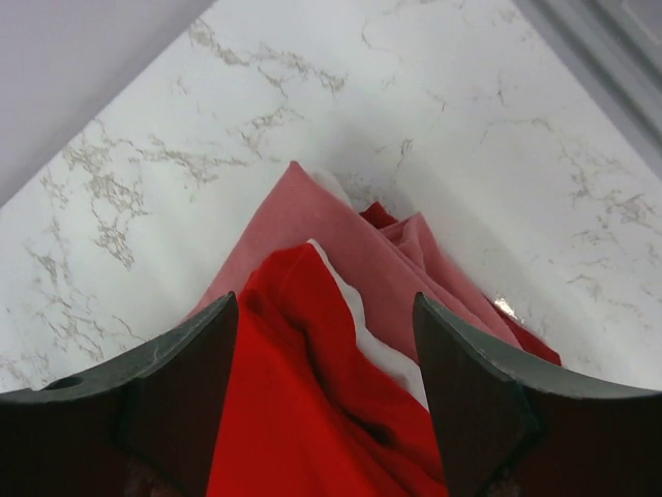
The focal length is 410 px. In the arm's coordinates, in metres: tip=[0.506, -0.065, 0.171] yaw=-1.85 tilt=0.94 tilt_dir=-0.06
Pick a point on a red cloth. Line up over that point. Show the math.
Red cloth: at (375, 214)
Going straight down, the gripper lands at: (359, 295)
Offset right in the image ≈ -0.006 m (measured in the arm's xy plane; from this camera angle, the point appears right of the landing spot)
Offset up in the image ≈ 0.052 m
Image right, in the arm's axes = (cos(yaw), sin(yaw)) = (cos(-1.85), sin(-1.85)) = (-0.276, -0.961)
Image up, in the arm's axes = (-sin(yaw), cos(yaw)) = (0.961, -0.276)
Move = offset right * image right + offset up * image up = -0.006 * (-0.276, -0.961) + 0.052 * (0.961, -0.276) = (0.052, -0.009) m
New position = tip + move = (0.506, -0.065) + (0.052, -0.009) = (0.558, -0.074) m
Length of the move = sqrt(0.052^2 + (-0.009)^2) = 0.053 m
Lined up already (within 0.02 m)? 0.053 >= 0.02, so no
